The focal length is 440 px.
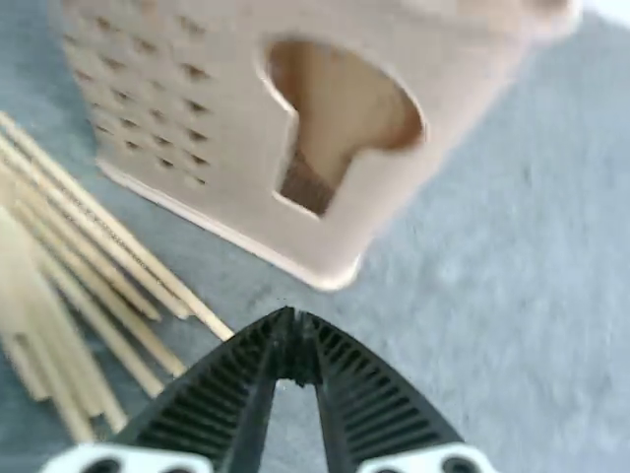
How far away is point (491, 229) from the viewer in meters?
0.276

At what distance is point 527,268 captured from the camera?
0.270m

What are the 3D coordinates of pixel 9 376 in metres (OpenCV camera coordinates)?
(-0.123, 0.054, 0.171)

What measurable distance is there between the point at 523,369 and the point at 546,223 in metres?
0.103

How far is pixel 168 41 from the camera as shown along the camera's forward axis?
13.3 cm

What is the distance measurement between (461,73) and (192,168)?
12.1cm

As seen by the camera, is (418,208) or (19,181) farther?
(418,208)

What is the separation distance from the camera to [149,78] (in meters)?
0.151

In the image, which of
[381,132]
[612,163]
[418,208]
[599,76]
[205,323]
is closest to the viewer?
[381,132]

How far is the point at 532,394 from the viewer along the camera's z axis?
0.234 metres

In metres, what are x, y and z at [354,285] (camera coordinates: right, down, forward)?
(0.014, 0.025, 0.231)

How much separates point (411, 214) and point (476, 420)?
11.5 cm

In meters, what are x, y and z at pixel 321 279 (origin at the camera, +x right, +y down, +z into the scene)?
(-0.003, 0.021, 0.221)

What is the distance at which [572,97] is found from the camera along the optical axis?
0.364 meters

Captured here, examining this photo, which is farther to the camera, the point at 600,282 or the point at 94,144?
the point at 600,282

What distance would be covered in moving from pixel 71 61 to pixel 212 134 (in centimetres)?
5.7

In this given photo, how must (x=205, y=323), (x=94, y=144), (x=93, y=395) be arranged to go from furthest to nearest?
(x=94, y=144), (x=205, y=323), (x=93, y=395)

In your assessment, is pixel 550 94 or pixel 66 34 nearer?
pixel 66 34

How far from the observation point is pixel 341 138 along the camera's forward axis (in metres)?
0.143

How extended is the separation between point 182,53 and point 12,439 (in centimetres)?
15.2

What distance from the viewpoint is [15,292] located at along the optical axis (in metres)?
0.182

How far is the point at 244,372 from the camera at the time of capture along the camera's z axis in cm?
9.8

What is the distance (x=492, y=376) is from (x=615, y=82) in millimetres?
316
